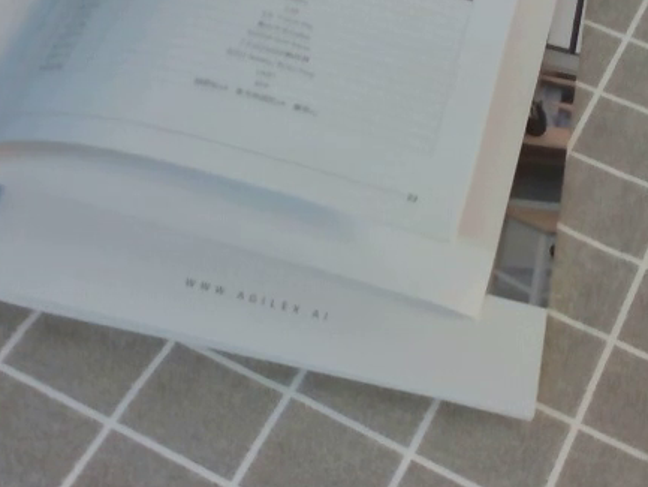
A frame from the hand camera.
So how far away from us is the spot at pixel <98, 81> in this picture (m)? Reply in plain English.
In camera coordinates, the spot at pixel <98, 81> has a depth of 0.336 m.

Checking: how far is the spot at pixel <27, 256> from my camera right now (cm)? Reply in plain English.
The camera sees the spot at pixel <27, 256> at a depth of 34.3 cm.

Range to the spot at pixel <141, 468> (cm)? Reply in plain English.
Relative to the camera, the spot at pixel <141, 468> sits at a depth of 31.4 cm.

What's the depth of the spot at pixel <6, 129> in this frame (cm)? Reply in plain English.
The spot at pixel <6, 129> has a depth from the camera of 33.8 cm.

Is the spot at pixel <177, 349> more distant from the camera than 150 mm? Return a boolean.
True

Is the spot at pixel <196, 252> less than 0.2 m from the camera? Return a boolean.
False

